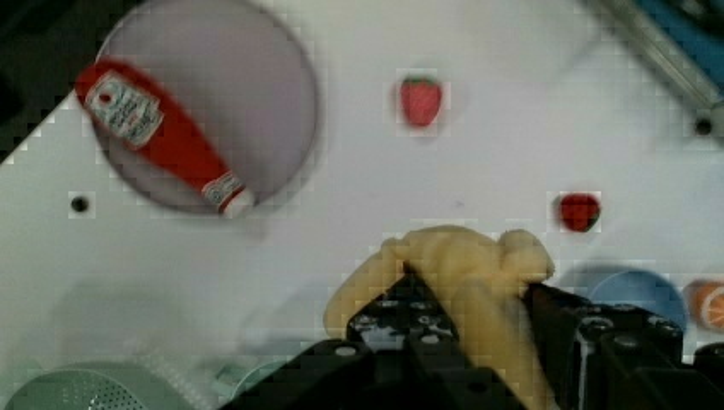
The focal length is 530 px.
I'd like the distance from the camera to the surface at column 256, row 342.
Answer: 58.9 cm
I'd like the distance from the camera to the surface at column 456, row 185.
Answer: 58.9 cm
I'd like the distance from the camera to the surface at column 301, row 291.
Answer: 58.7 cm
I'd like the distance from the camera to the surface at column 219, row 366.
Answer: 58.9 cm
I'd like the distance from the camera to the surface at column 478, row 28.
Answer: 58.4 cm
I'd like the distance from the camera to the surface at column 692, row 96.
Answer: 58.2 cm
